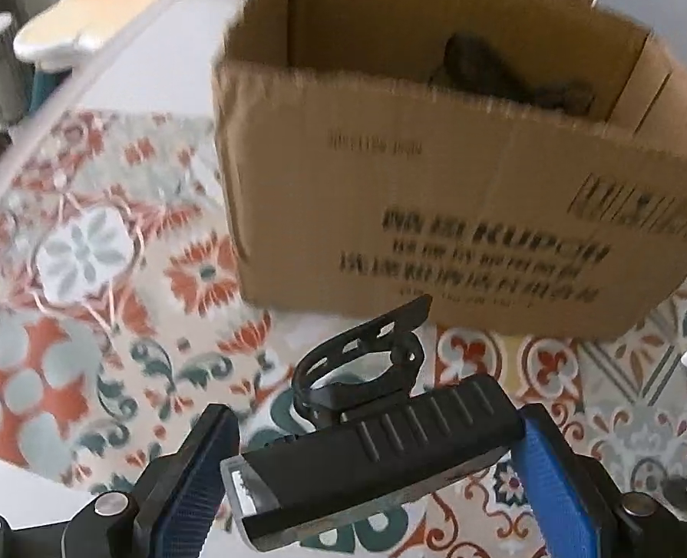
Question: depth from camera for pixel column 29, row 257
Measure in inches. A rough figure will do. Answer in a sentence.
Answer: Its depth is about 11 inches.

Question: depth from camera for pixel column 211, row 8
Measure in inches. A rough figure will do. Answer in a sentence.
Answer: Its depth is about 19 inches.

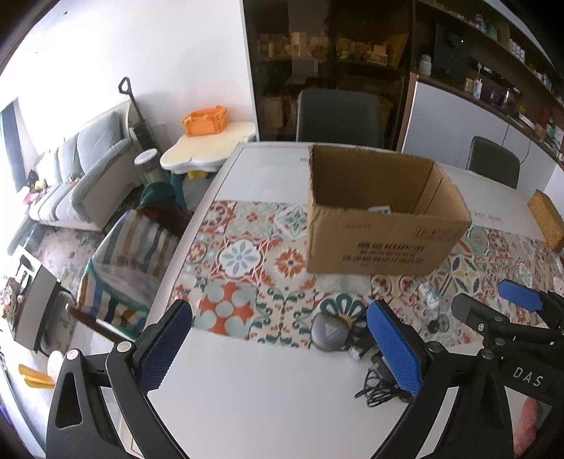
Question: depth from camera for pixel column 110, row 122
Measure in inches. A rough figure will do. Answer in a sentence.
Answer: Its depth is about 49 inches.

Question: depth from camera for pixel column 406, row 76
Measure in inches. A rough figure will do. Answer in a sentence.
Answer: Its depth is about 29 inches.

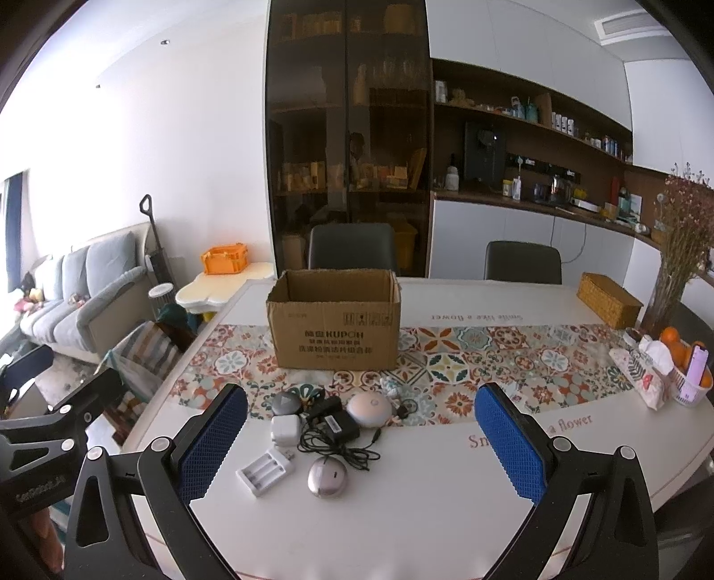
Question: depth from camera for pixel column 508, row 310
Measure in inches. A rough figure will do. Answer in a sentence.
Answer: Its depth is about 29 inches.

Question: depth from camera for pixel column 597, row 339
Measure in inches. A rough figure will do. Answer in a sentence.
Answer: Its depth is about 23 inches.

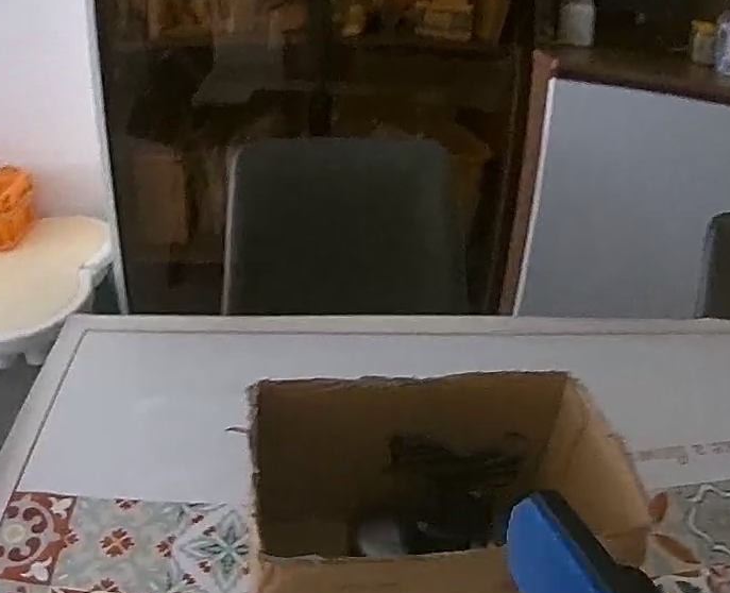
Question: depth from camera for pixel column 118, row 263
Measure in inches. A rough figure will do. Answer in a sentence.
Answer: Its depth is about 52 inches.

Question: depth from camera for pixel column 119, row 206
Measure in inches. A rough figure will do. Answer in a sentence.
Answer: Its depth is about 50 inches.

